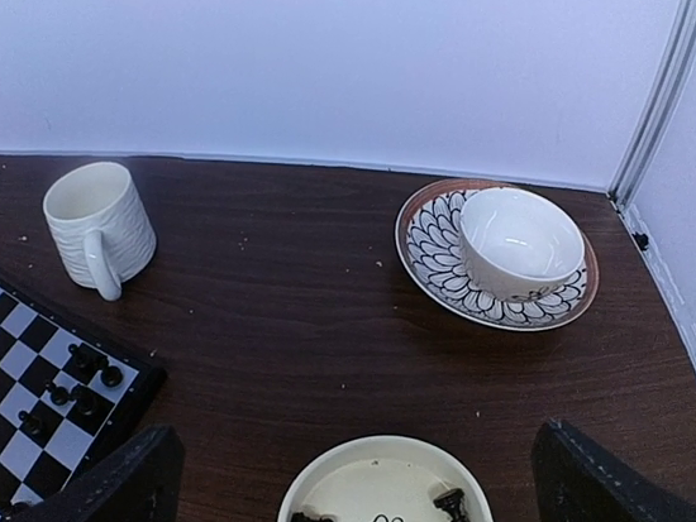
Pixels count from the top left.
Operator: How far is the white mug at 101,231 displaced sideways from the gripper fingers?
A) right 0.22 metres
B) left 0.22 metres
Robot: B
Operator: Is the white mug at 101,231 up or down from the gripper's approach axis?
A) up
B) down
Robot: B
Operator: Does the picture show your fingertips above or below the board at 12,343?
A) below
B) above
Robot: A
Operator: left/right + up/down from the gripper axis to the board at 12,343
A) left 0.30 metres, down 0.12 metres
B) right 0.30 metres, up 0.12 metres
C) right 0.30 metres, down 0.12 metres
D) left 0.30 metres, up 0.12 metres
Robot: A
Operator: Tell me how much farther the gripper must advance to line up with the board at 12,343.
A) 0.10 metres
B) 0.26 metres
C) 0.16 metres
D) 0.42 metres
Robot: C
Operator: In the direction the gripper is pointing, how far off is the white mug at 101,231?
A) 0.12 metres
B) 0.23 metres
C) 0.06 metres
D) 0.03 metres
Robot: B
